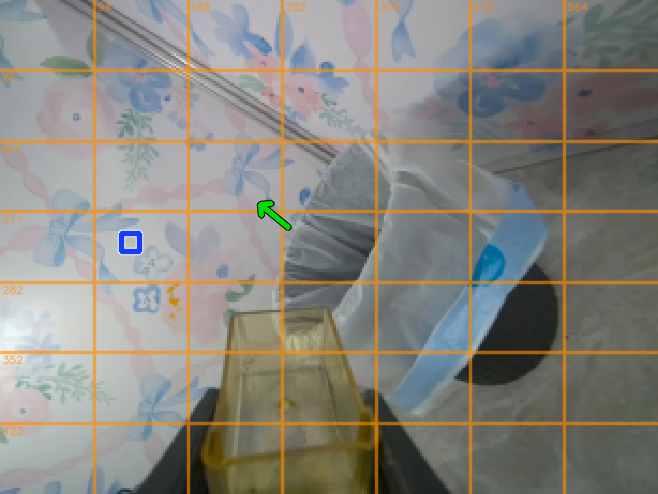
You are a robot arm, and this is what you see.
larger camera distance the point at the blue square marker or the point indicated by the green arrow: point indicated by the green arrow
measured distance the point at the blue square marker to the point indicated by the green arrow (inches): 11.5
